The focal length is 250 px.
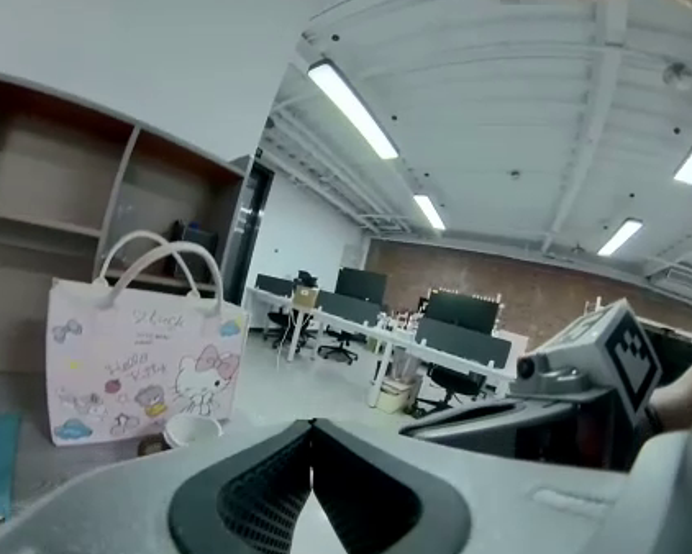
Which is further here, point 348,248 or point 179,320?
point 348,248

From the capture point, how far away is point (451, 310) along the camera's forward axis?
2.166 m

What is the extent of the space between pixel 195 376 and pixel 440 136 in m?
2.937

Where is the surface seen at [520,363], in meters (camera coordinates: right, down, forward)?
(0.143, 0.066, 0.174)

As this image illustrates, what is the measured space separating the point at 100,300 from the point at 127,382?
0.139 meters

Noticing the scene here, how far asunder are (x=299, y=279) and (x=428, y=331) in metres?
2.468

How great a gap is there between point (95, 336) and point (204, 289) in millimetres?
265

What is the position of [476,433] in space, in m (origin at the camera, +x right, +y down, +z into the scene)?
(0.073, 0.083, 0.112)

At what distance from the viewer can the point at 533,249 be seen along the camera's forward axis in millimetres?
4065

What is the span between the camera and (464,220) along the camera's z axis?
4342 mm

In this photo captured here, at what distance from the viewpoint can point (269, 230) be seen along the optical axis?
3.790 metres

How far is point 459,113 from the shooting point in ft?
6.633

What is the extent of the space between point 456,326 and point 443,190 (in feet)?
7.724

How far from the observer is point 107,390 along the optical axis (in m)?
0.246

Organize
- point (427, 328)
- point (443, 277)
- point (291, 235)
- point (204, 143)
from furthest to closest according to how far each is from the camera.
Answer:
1. point (443, 277)
2. point (291, 235)
3. point (427, 328)
4. point (204, 143)

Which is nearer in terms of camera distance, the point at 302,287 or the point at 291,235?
the point at 302,287

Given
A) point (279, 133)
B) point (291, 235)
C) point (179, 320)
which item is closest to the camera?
point (179, 320)

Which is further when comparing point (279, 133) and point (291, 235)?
point (291, 235)

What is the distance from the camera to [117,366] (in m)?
0.262

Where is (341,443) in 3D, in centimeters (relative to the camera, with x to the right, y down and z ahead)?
(0.0, 6.0, 7.7)

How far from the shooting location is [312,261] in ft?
14.960

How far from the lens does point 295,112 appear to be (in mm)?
2437

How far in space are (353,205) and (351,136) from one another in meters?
1.956
